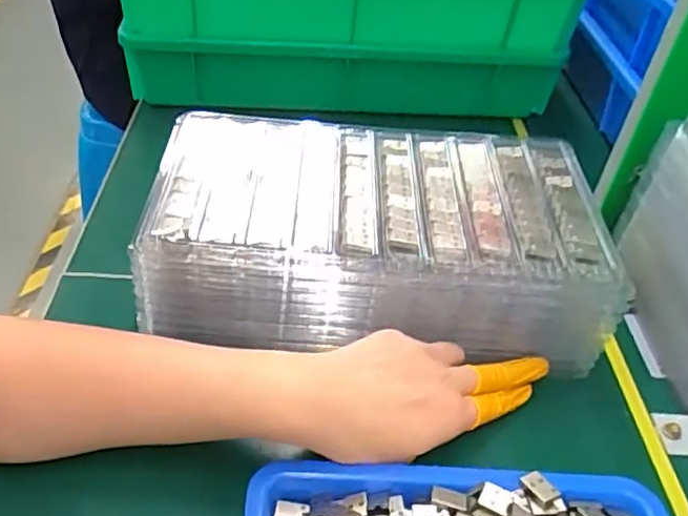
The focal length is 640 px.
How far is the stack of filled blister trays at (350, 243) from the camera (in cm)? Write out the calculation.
Opposite edges: (135, 230), (625, 271)
True size ≈ 34.4 cm
Size in pixels = √((625 − 135)² + (271 − 230)²) = 492 px
Depth = focal length × true size ÷ size in pixels = 640 × 34.4 ÷ 492 = 44.7 cm
